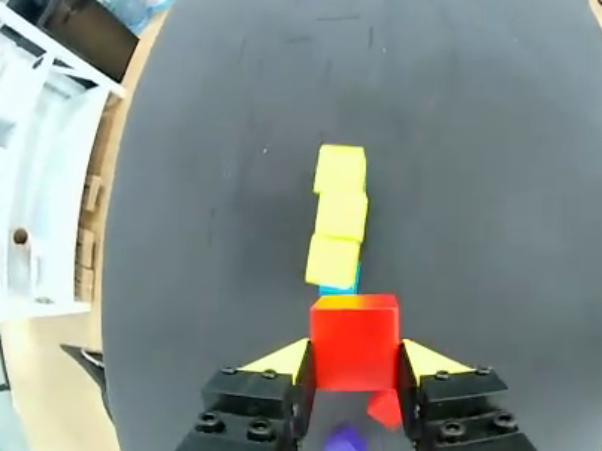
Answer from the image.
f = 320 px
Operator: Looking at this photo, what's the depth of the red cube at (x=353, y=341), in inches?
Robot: 4.0in.
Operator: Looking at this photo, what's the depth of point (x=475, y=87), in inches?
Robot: 10.8in.
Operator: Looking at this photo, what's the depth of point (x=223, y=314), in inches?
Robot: 12.5in.
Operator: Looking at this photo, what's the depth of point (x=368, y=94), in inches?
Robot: 12.0in.
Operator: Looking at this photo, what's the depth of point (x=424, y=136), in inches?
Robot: 11.1in.
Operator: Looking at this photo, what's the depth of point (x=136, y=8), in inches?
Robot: 54.8in.
